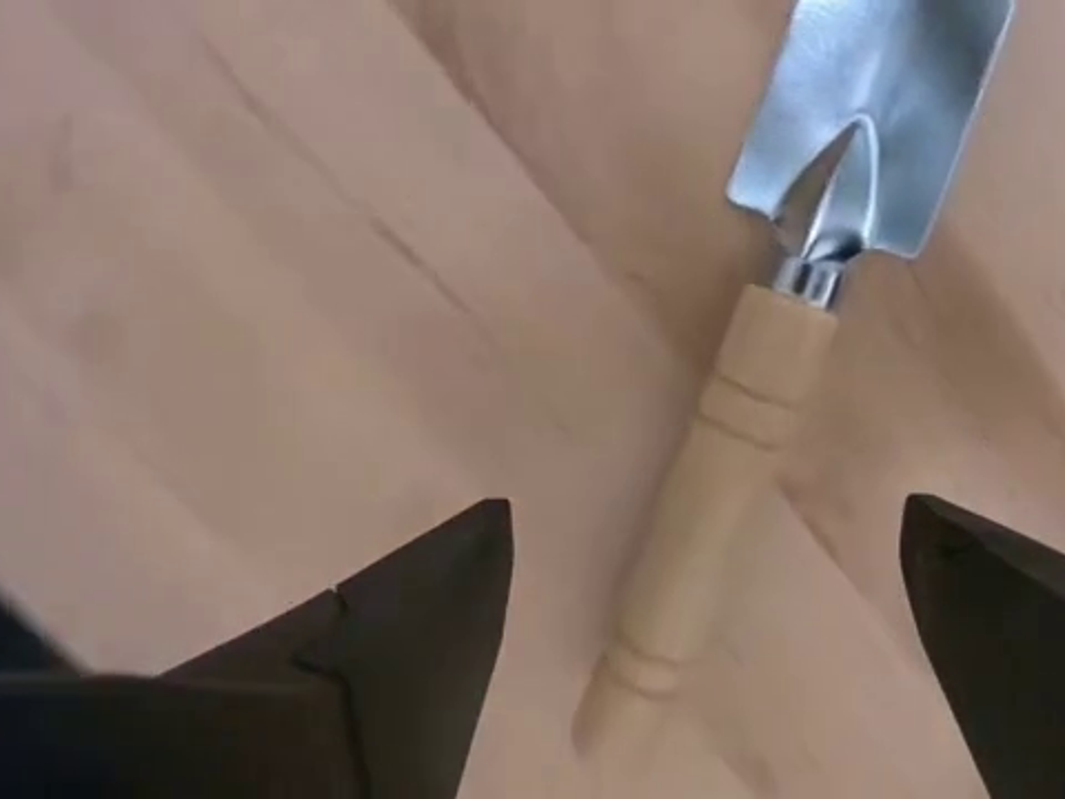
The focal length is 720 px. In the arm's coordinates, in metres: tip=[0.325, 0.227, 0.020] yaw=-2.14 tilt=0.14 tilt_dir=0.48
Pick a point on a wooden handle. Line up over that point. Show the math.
Wooden handle: at (777, 334)
Spot straight below the gripper: (713, 492)
Gap right in the picture ≈ 0.009 m
Gap up in the picture ≈ 0.027 m
Picture right, in the arm's axes = (cos(yaw), sin(yaw)) = (cos(-2.14), sin(-2.14)) = (-0.539, -0.842)
Picture up, in the arm's axes = (-sin(yaw), cos(yaw)) = (0.842, -0.539)
Move = gap right * picture right + gap up * picture up = 0.009 * (-0.539, -0.842) + 0.027 * (0.842, -0.539) = (0.018, -0.022) m
New position = tip + move = (0.325, 0.227) + (0.018, -0.022) = (0.343, 0.205) m
Length of the move = sqrt(0.018^2 + (-0.022)^2) = 0.028 m
Lined up already (within 0.02 m)? 0.028 >= 0.02, so no
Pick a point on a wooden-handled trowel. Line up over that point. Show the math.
Wooden-handled trowel: at (857, 134)
Spot straight below the gripper: (713, 492)
Gap right in the picture ≈ 0.020 m
Gap up in the picture ≈ 0.057 m
Picture right, in the arm's axes = (cos(yaw), sin(yaw)) = (cos(-2.14), sin(-2.14)) = (-0.539, -0.842)
Picture up, in the arm's axes = (-sin(yaw), cos(yaw)) = (0.842, -0.539)
Move = gap right * picture right + gap up * picture up = 0.020 * (-0.539, -0.842) + 0.057 * (0.842, -0.539) = (0.037, -0.048) m
New position = tip + move = (0.325, 0.227) + (0.037, -0.048) = (0.362, 0.179) m
Length of the move = sqrt(0.037^2 + (-0.048)^2) = 0.061 m
Lined up already (within 0.02 m)? 0.061 >= 0.02, so no
